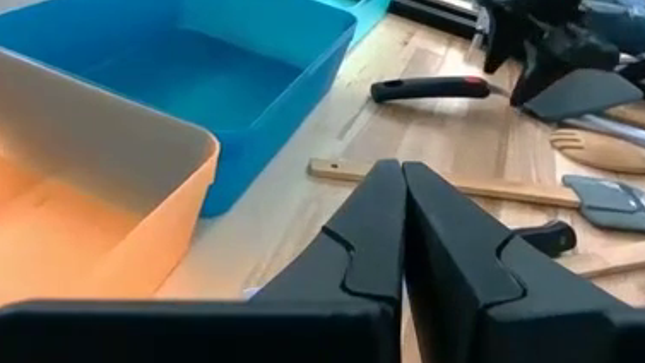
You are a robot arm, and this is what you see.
* **sideways move to the orange bin located at (0, 187):** left by 0.206 meters
* **TCP lateral offset to the black-handled knife located at (423, 86):** right by 0.057 meters
* **camera range to the orange bin located at (0, 187):** 0.308 meters
